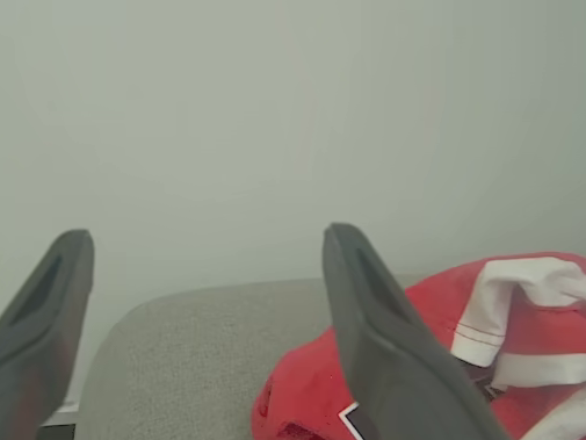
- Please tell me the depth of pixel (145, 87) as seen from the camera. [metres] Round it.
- Its depth is about 0.60 metres.
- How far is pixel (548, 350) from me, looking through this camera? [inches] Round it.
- It's 11 inches away.
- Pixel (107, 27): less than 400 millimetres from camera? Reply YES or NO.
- NO
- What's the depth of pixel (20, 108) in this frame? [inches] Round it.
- Pixel (20, 108) sits about 23 inches away.
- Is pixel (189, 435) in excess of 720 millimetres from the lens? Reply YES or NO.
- NO
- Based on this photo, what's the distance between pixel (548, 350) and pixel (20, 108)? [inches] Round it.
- It comes to 21 inches.
